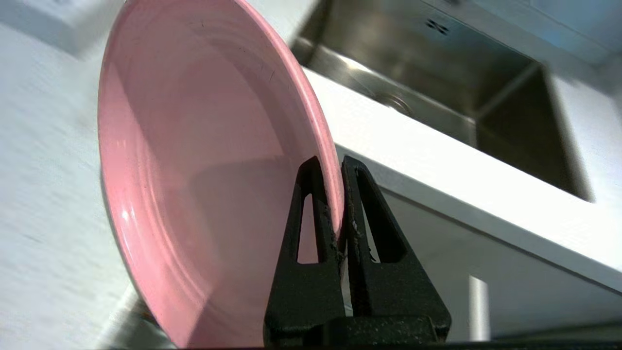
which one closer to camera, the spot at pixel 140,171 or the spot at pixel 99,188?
the spot at pixel 140,171
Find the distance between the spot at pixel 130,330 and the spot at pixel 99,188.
about 128 mm
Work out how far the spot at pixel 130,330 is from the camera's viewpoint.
about 227 mm
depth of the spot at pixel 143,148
about 226 mm
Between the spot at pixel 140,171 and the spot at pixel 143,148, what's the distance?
about 17 mm
